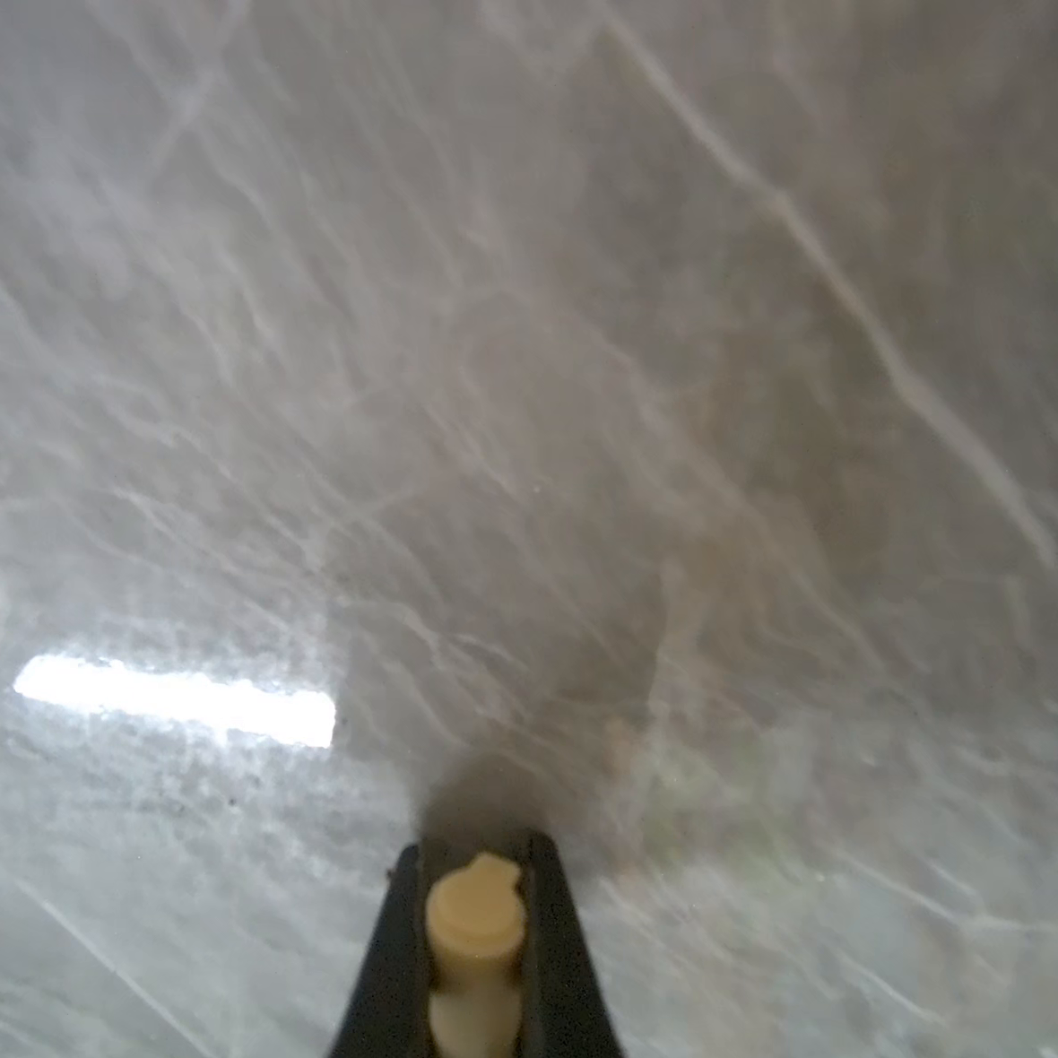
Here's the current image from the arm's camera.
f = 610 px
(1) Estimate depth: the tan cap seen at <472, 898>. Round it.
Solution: about 8 cm
